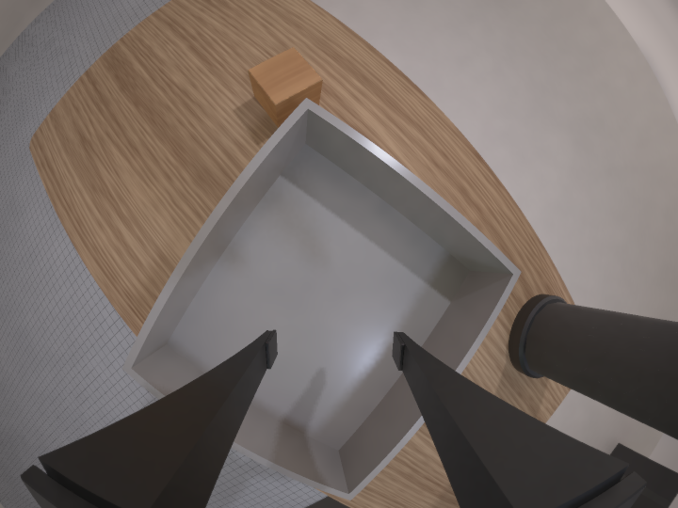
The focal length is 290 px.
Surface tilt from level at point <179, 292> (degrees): 90
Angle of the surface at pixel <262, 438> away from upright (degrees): 0
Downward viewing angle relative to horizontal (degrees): 82
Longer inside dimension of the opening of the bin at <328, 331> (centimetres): 20
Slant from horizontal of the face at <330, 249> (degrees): 0
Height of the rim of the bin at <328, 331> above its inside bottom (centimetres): 6
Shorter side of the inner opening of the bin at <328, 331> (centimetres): 18
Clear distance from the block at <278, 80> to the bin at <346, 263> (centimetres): 2
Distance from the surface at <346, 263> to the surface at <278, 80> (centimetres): 15
